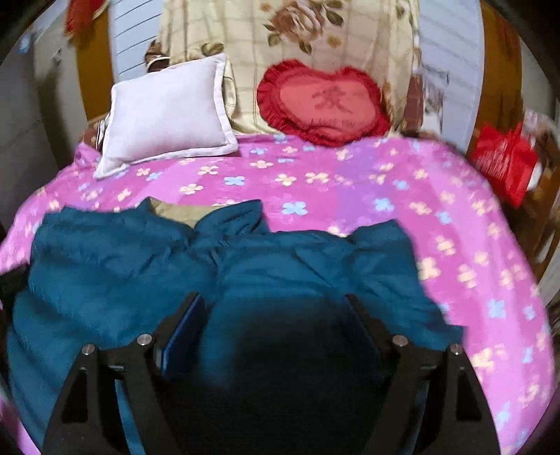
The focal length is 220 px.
- camera range to the point at <447, 249>: 24.6 cm
- the point at <209, 160> behind the point at <305, 259> (depth): 29.6 cm
- lens-to-point at <319, 94> distance: 55.5 cm
